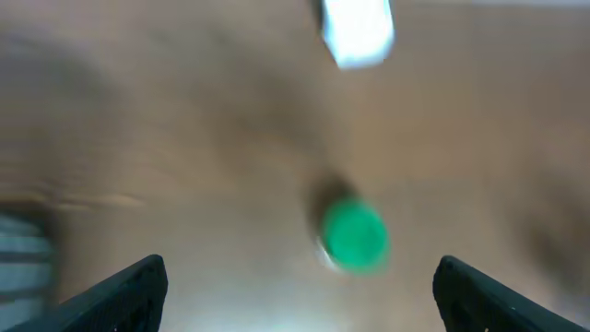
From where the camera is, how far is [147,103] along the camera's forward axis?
16.60 inches

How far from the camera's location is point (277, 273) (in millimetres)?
380

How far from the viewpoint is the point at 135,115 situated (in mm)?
413

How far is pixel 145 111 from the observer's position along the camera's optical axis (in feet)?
1.371

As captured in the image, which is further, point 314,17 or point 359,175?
point 314,17

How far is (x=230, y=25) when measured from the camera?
0.484 m

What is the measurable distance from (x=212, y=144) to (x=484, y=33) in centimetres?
55.5

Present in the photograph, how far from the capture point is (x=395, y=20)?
547 mm

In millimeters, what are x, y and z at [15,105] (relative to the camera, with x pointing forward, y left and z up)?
(392, 373, 81)

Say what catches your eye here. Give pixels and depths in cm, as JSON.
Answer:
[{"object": "green cap", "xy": [353, 236], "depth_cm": 32.5}, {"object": "scanner", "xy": [358, 29], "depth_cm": 43.5}]

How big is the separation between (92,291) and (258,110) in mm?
391

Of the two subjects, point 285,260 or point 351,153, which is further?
point 351,153

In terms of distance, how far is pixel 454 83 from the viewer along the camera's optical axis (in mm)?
523

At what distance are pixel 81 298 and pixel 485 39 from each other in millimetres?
706

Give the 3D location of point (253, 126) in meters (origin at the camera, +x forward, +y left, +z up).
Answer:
(0.436, 0.064, 0.058)

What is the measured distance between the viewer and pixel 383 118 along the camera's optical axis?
18.76 inches

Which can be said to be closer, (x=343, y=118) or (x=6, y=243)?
(x=6, y=243)

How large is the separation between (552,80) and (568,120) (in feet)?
0.276
